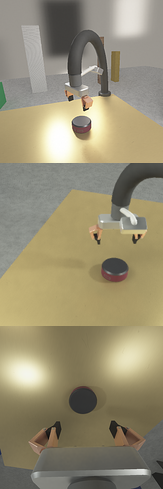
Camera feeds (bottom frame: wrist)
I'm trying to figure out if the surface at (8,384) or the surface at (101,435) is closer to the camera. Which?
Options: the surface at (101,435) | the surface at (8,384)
the surface at (8,384)
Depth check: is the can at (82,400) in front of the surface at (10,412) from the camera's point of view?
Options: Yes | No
Yes
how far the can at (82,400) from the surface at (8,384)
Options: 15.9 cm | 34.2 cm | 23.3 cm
23.3 cm
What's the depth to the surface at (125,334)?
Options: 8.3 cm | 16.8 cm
16.8 cm
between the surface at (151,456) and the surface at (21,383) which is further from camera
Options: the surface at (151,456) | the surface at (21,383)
the surface at (151,456)
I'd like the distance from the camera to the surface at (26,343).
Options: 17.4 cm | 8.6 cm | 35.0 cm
17.4 cm
